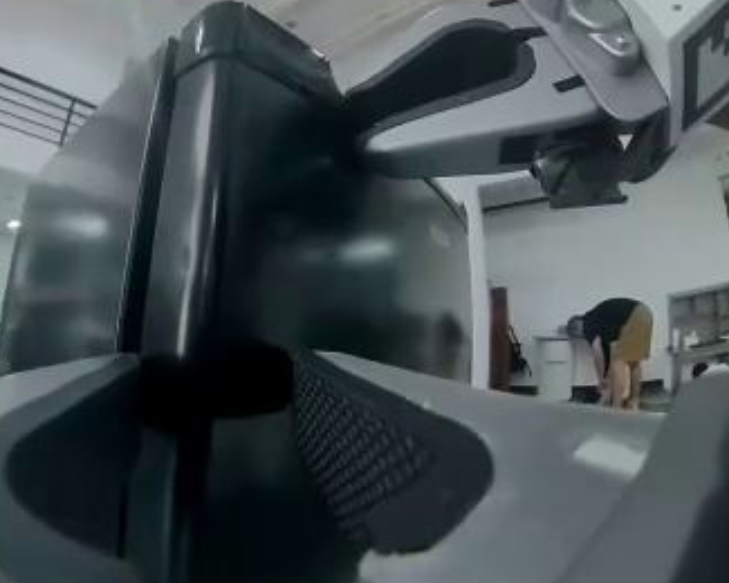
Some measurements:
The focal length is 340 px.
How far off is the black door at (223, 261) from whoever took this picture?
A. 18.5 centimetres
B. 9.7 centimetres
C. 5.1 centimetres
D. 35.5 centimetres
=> B
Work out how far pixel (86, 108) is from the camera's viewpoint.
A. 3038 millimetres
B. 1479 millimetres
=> A
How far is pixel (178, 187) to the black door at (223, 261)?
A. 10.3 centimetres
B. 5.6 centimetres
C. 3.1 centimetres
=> C
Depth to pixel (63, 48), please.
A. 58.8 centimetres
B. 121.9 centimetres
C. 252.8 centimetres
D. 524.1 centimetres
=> C
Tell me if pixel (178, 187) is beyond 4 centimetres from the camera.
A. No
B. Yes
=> B
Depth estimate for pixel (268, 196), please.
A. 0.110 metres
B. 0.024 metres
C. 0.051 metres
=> A
